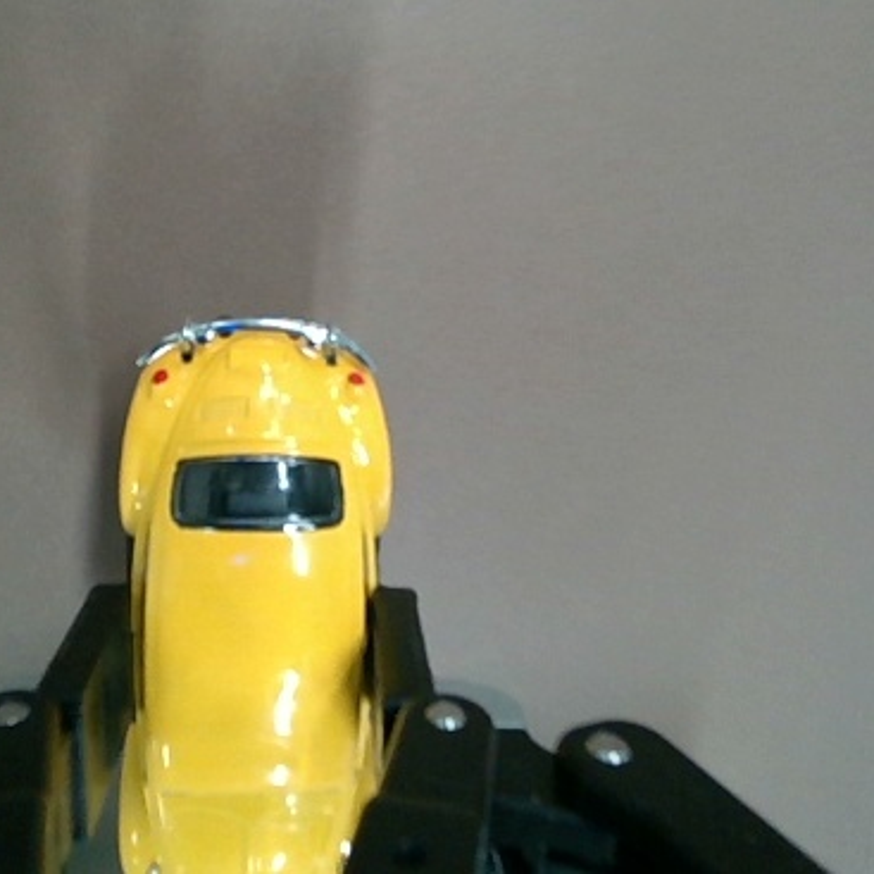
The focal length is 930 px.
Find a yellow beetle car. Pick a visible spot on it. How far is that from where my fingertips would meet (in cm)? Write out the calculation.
Where the fingertips would meet: at (257, 641), depth ≈ 16.4 cm
Yellow beetle car: at (256, 446), depth ≈ 14.2 cm
Ahead = object depth - fingertip depth = 14.2 - 16.4 = -2.2 cm
Right of the fingertips ≈ 0.1 cm
Down from the fingertips ≈ -3.8 cm
Total distance = √(ahead² + right² + down²) = √((-2.2)² + 0.1² + (-3.8)²) = 4.4 cm
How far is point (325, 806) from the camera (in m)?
0.135
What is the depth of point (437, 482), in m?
0.214
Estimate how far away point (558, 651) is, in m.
0.226
